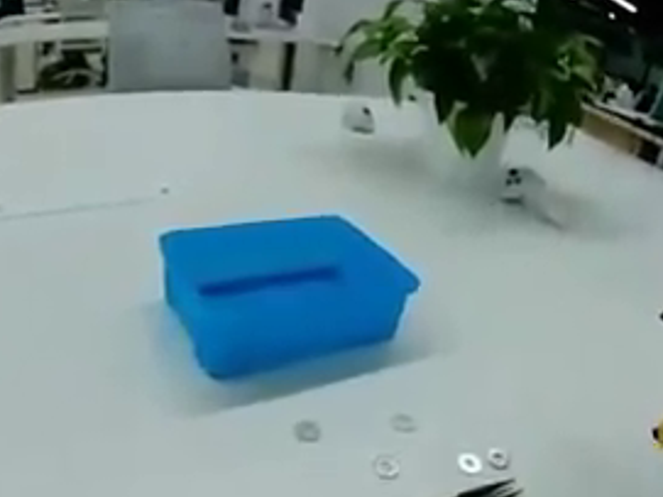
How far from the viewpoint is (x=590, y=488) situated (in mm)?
288

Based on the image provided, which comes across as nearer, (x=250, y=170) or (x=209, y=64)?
(x=250, y=170)

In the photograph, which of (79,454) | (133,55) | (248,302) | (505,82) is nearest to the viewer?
(79,454)

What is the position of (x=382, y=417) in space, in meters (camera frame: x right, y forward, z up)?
(0.035, 0.323, -0.109)

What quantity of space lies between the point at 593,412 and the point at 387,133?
734mm

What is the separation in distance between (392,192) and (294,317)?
402mm

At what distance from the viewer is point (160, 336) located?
35.4 centimetres

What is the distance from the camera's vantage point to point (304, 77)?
3.587m

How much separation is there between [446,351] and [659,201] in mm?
951

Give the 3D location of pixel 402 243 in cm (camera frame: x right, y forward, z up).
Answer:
(7.7, 55.7, 0.6)

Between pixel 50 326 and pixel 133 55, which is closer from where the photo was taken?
pixel 50 326

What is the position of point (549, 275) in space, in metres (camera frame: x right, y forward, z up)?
(0.252, 0.559, -0.027)

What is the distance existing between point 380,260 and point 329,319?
0.086 m

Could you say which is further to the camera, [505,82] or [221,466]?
[505,82]

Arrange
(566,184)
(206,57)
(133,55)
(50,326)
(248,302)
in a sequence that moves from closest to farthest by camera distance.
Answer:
(50,326) < (248,302) < (566,184) < (133,55) < (206,57)

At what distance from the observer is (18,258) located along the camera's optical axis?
0.409 m

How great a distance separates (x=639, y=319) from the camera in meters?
0.510

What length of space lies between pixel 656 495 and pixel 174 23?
1.778 metres

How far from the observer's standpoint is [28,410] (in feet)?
0.876

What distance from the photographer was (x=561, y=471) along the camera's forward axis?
0.983 feet

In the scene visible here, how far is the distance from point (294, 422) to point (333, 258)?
0.193 m

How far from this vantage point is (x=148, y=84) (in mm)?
1571

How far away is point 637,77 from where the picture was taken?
466.2 cm
